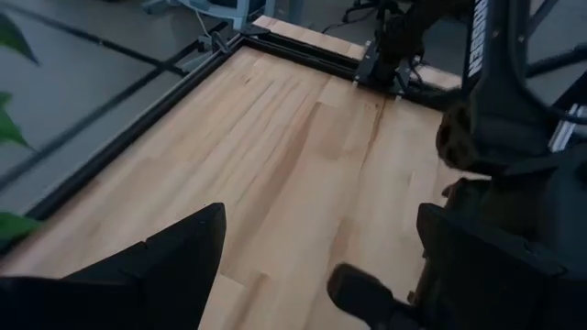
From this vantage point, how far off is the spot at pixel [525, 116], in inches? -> 8.3 in
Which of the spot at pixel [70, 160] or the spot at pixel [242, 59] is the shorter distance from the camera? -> the spot at pixel [242, 59]
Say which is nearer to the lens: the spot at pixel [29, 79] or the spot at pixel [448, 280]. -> the spot at pixel [448, 280]
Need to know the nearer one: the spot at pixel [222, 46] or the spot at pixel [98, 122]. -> the spot at pixel [222, 46]
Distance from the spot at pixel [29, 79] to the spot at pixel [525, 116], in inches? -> 98.7 in
